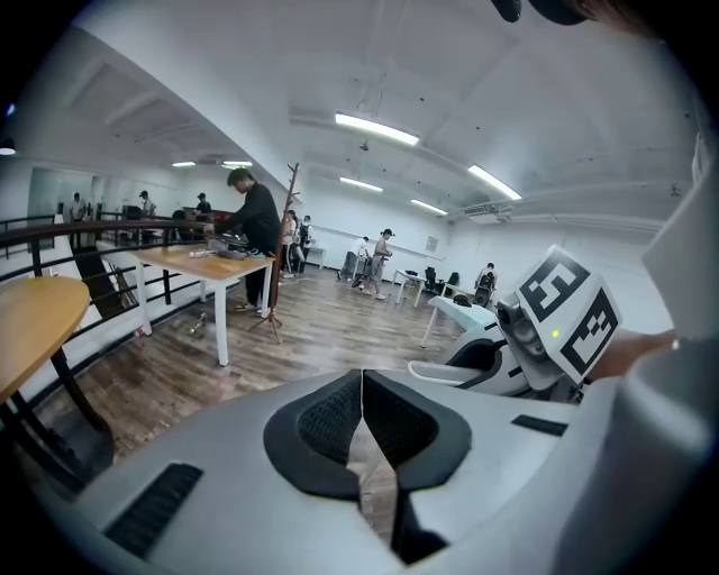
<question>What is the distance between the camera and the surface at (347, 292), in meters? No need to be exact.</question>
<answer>Looking through the camera, the surface at (347, 292) is about 4.0 m away.</answer>
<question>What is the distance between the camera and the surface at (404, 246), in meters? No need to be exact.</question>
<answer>Looking through the camera, the surface at (404, 246) is about 5.9 m away.</answer>
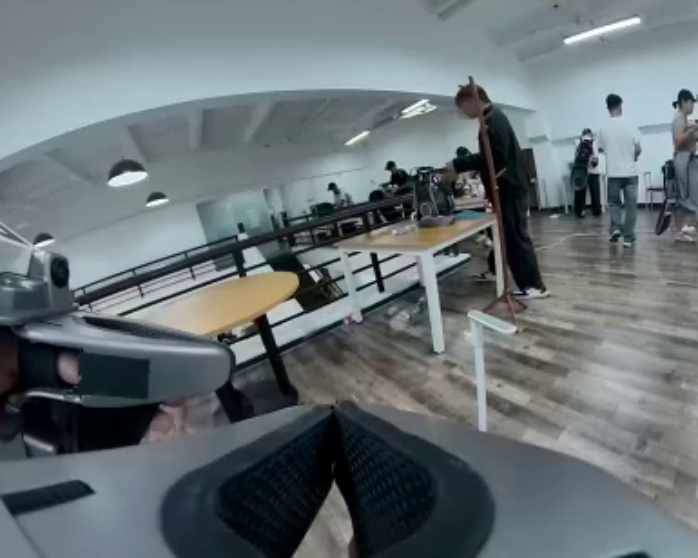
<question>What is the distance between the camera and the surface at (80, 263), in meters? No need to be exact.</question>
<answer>Looking through the camera, the surface at (80, 263) is about 5.1 m away.</answer>
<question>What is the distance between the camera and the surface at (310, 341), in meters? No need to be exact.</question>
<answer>Looking through the camera, the surface at (310, 341) is about 2.3 m away.</answer>
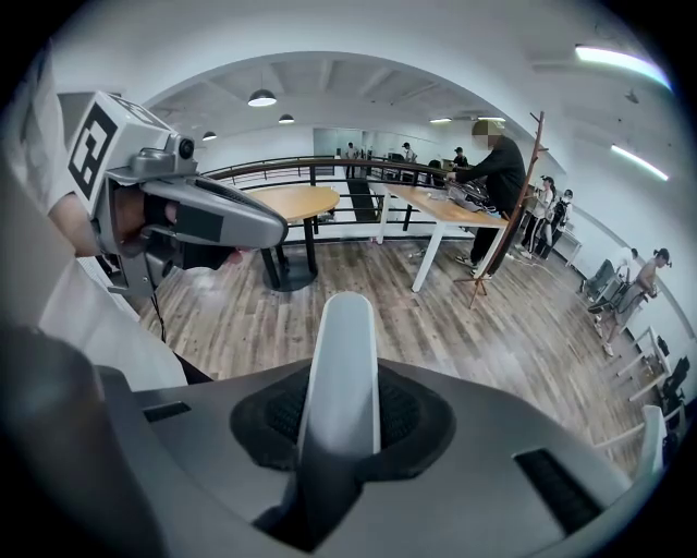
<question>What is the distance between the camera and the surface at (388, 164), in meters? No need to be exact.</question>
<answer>Looking through the camera, the surface at (388, 164) is about 1.7 m away.</answer>
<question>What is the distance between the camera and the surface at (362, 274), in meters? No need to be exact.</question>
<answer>Looking through the camera, the surface at (362, 274) is about 1.7 m away.</answer>
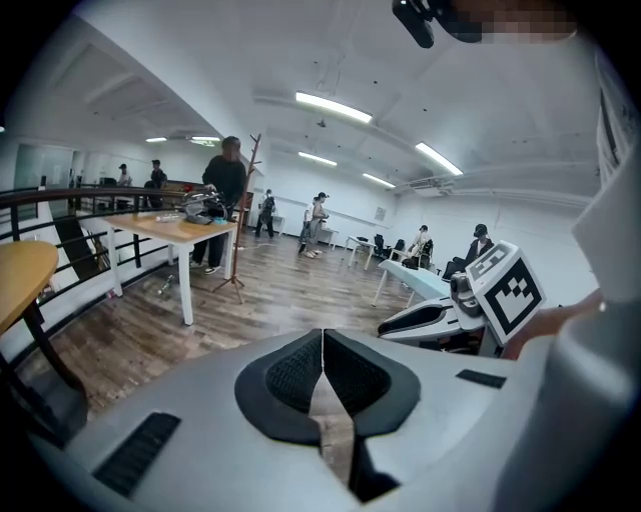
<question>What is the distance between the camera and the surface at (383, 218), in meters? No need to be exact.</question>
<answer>Looking through the camera, the surface at (383, 218) is about 6.0 m away.</answer>
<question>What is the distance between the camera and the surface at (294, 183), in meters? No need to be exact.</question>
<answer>Looking through the camera, the surface at (294, 183) is about 5.5 m away.</answer>
